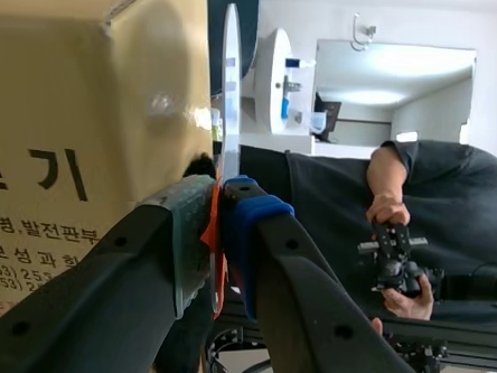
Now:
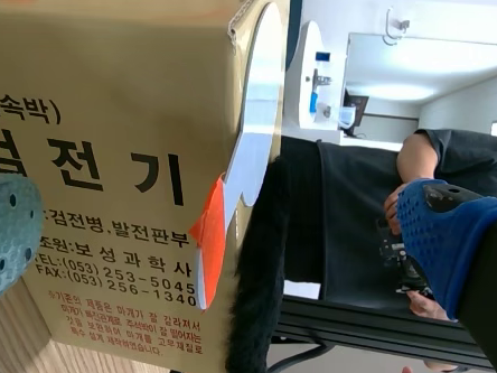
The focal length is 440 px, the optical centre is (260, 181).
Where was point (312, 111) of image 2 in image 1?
[284, 117]
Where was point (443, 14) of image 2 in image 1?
[409, 19]
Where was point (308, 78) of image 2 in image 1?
[278, 85]
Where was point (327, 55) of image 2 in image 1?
[296, 61]
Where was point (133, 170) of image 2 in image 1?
[34, 167]
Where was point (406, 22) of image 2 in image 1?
[373, 28]
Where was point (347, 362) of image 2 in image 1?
hidden
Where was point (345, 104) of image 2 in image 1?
[316, 110]
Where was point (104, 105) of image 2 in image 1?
out of view
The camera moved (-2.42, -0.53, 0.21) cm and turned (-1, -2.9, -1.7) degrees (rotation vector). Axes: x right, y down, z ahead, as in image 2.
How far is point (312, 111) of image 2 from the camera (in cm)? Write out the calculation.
Same point in image 1: (284, 117)
Lens distortion: small
Corrected for the turn = (284, 117) rotated by (1, 2.9, 1.7) degrees = (309, 110)
Disparity in x = 309 - 312 = -3 px, too small to triangulate
Estimated depth ≈ 272.4 cm
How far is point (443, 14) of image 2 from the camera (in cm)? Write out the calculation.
Same point in image 1: (409, 19)
Lens distortion: small
Corrected for the turn = (409, 19) rotated by (1, 2.9, 1.7) degrees = (440, 12)
Disparity in x = 440 - 443 = -3 px, too small to triangulate
Estimated depth ≈ 258.6 cm
